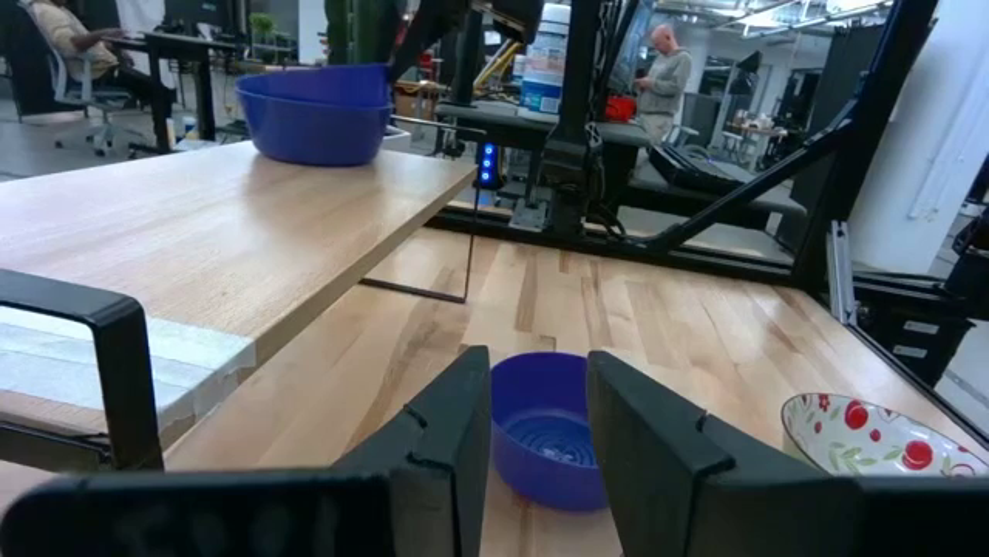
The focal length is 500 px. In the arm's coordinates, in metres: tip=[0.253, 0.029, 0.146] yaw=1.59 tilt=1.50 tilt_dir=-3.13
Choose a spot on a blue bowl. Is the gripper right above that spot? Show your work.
Blue bowl: at (345, 85)
Where the gripper would land: below the picture
Gap right in the picture ≈ -0.137 m
Gap up in the picture ≈ 0.327 m
Picture right, in the arm's axes = (cos(yaw), sin(yaw)) = (cos(1.59), sin(1.59)) = (-0.019, 1.000)
Picture up, in the arm's axes = (-sin(yaw), cos(yaw)) = (-1.000, -0.019)
Move = gap right · picture right + gap up · picture up = -0.137 · (-0.019, 1.000) + 0.327 · (-1.000, -0.019) = (-0.324, -0.143) m
Target = tip + move = (0.253, 0.029) + (-0.324, -0.143) = (-0.071, -0.114) m
Length of the move = √((-0.324)² + (-0.143)²) = 0.354 m
Lined up (within 0.02 m)? 0.354 ≥ 0.02, so no
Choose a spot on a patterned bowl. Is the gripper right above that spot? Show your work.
Patterned bowl: at (859, 440)
Where the gripper would land: below the picture
Gap right in the picture ≈ 0.250 m
Gap up in the picture ≈ 0.168 m
Picture right, in the arm's axes = (cos(yaw), sin(yaw)) = (cos(1.59), sin(1.59)) = (-0.019, 1.000)
Picture up, in the arm's axes = (-sin(yaw), cos(yaw)) = (-1.000, -0.019)
Move = gap right · picture right + gap up · picture up = 0.250 · (-0.019, 1.000) + 0.168 · (-1.000, -0.019) = (-0.173, 0.247) m
Target = tip + move = (0.253, 0.029) + (-0.173, 0.247) = (0.080, 0.276) m
Length of the move = √((-0.173)² + 0.247²) = 0.302 m
Lined up (within 0.02 m)? 0.302 ≥ 0.02, so no
